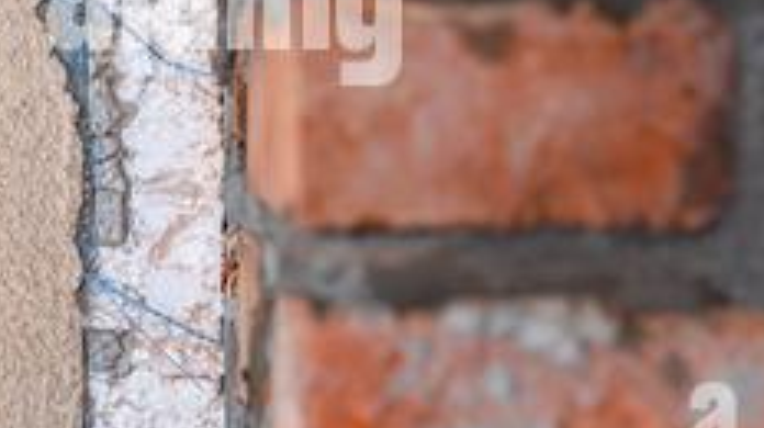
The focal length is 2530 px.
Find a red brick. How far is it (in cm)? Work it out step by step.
Position in the image: (505, 123)
Endpoints: (248, 146), (726, 103)
Size in the image = sqrt((726 - 248)^2 + (146 - 103)^2) = 480 px
Physical size ≈ 12.5 cm
Depth = focal length * physical size / size in the image = 2530 * 12.5 / 480 = 65.9 cm
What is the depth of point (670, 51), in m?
0.654
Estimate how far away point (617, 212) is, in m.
0.659
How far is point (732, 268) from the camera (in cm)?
66.0
